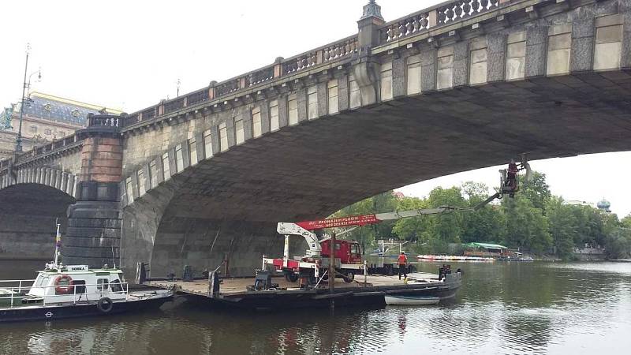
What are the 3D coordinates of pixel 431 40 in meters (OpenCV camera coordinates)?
(3.88, -4.56, 17.97)

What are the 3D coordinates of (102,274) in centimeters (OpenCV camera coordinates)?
(-976, 442, 2466)

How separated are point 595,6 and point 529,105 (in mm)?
5051

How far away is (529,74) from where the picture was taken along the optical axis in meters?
15.4

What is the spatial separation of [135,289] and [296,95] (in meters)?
15.6

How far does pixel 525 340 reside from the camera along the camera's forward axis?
2186 centimetres

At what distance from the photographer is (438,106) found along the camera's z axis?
65.8 feet

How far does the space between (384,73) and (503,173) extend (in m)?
8.34

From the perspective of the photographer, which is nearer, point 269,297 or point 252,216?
point 269,297

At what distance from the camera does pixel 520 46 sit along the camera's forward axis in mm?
15859

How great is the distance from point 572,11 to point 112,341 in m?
18.4

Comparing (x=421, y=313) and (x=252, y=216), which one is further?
(x=252, y=216)

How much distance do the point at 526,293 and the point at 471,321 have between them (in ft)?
53.3

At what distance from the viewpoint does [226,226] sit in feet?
121

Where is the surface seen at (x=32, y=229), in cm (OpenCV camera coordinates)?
(-3252, 603, 6200)

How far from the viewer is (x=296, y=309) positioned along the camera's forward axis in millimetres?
26922

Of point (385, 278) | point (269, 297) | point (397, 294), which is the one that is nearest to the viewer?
point (269, 297)

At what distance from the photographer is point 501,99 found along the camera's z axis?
60.5 feet

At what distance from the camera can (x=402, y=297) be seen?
1195 inches

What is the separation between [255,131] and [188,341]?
9.80m

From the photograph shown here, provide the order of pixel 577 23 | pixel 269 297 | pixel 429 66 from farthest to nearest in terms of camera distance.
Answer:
pixel 269 297, pixel 429 66, pixel 577 23

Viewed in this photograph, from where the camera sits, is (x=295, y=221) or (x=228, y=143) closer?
(x=228, y=143)

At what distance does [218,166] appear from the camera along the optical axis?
28.7m
